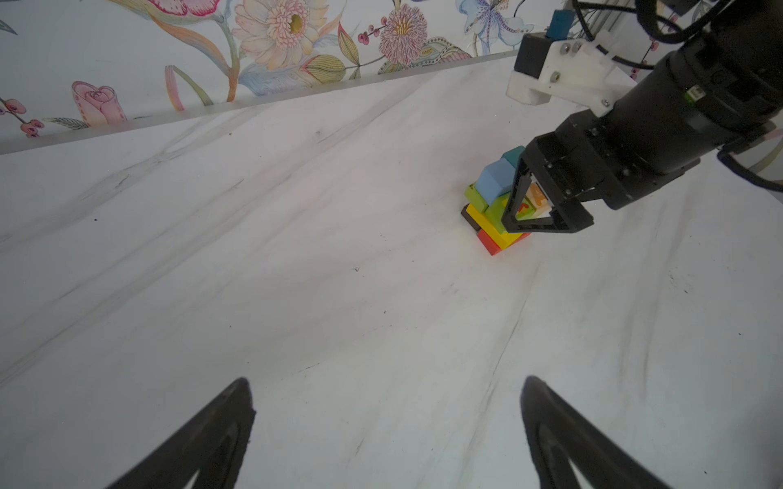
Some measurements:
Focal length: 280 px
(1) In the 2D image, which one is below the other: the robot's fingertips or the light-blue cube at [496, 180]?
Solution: In the 2D image, the robot's fingertips are below the light-blue cube at [496, 180].
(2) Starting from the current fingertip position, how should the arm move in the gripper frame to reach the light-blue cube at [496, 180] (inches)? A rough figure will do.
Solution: Move the gripper 4 inches right, 0 inches up and 8 inches forward.
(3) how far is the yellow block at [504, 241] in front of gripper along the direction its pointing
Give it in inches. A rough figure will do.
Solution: Roughly 8 inches.
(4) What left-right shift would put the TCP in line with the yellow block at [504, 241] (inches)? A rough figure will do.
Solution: About 5 inches right.
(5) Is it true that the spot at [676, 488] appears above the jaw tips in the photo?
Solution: No.
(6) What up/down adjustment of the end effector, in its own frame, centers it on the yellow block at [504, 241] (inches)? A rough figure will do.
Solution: In the end effector's frame, the vertical correction needed to align with the yellow block at [504, 241] is 2 inches down.
